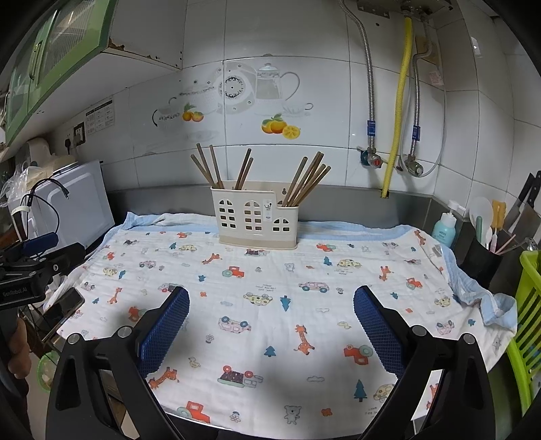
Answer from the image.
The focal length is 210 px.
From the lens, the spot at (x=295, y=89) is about 0.440m away.
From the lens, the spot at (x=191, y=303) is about 0.339m away.
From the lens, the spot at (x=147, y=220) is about 0.598m away.
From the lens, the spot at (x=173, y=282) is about 0.382m away.
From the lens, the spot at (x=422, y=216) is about 0.544m away.
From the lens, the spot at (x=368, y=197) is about 0.538m away.
